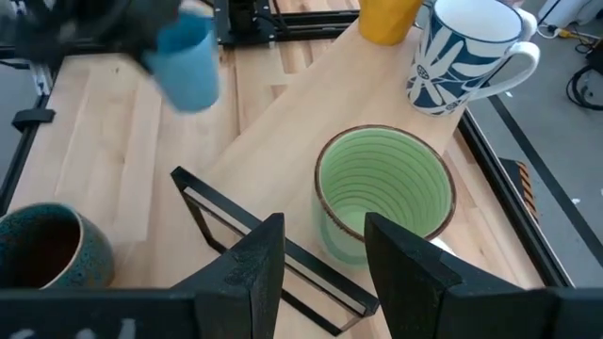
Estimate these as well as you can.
If this photo were printed mirror-reversed across a two-page spread, which page would the patterned mug at (55, 248) be on, right or left?

Right.

If a text caption were centered exactly between the patterned mug at (55, 248) and the green mug at (382, 174), on which side of the caption would the patterned mug at (55, 248) be: left or right?

Left.

After a quarter turn to the right, which edge would the white blue-patterned mug at (476, 31) be closer to, the top or bottom?

Bottom.

From the camera's view, the space between the green mug at (382, 174) and the white blue-patterned mug at (476, 31) lies on which side of the white blue-patterned mug at (476, 31), right or left?

Left.

Is it correct to say that the green mug at (382, 174) sits farther from the camera than the patterned mug at (55, 248)?

No.

Subtracting the camera distance of the patterned mug at (55, 248) from that of the green mug at (382, 174), is the result negative or positive?

Negative.

